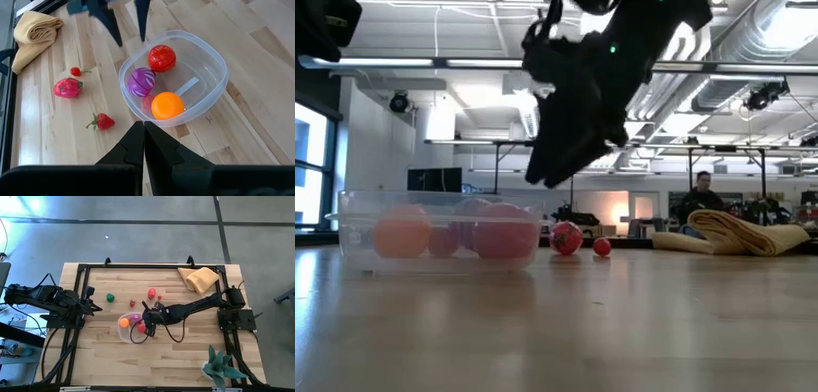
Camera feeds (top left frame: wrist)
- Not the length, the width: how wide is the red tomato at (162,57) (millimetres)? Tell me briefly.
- My estimate is 52 mm.
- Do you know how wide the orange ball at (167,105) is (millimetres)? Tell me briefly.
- I'd say 50 mm.
